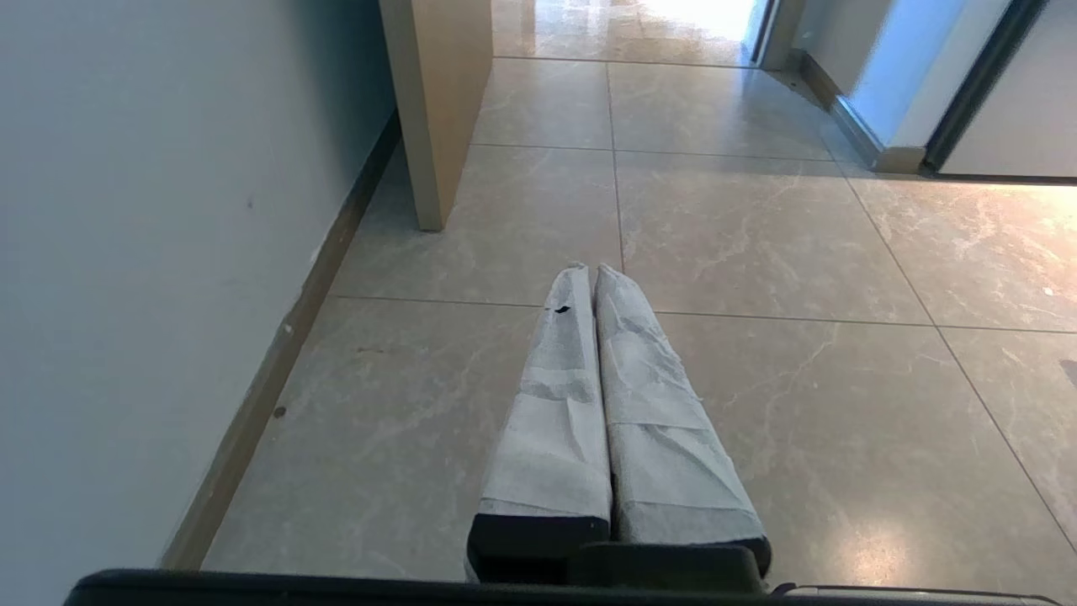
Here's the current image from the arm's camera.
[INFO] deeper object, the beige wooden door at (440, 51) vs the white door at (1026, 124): The white door.
